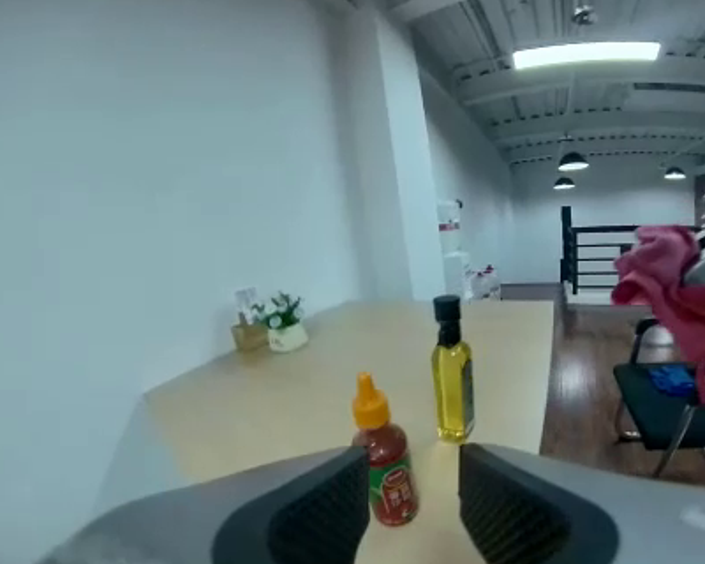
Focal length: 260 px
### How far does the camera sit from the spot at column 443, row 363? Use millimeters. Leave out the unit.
308

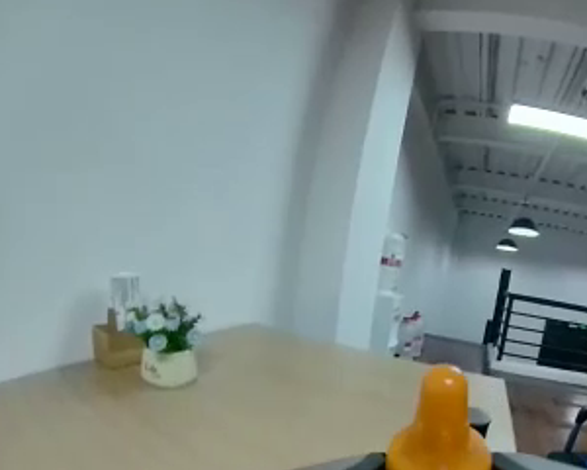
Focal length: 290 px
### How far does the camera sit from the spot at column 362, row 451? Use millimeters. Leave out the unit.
406

